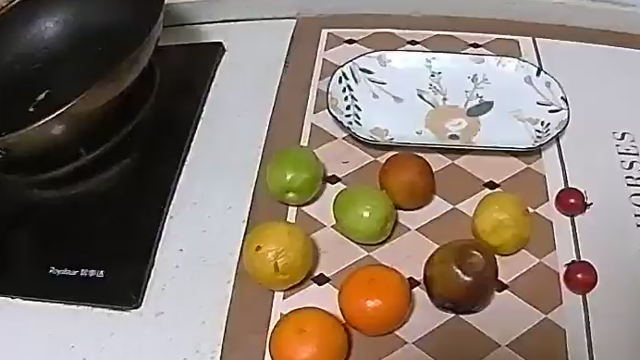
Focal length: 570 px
Is there more horizontal room between the black pan located at column 35, row 83 and the left edge of the photo than between it and the right edge? Answer: no
If a robot planned a grasp for the oval patterned plate located at column 411, row 95 assuming it was the size of the green fruit located at column 364, row 213, would it overestimate or underestimate the object's width? Answer: underestimate
To set a cup down as far from the black pan located at column 35, row 83 as possible, which side of the image should it go on, left or right? Answer: right
Suppose the robot's fingers can barely span the green fruit located at column 364, row 213. Would they span the oval patterned plate located at column 411, row 95? Answer: no
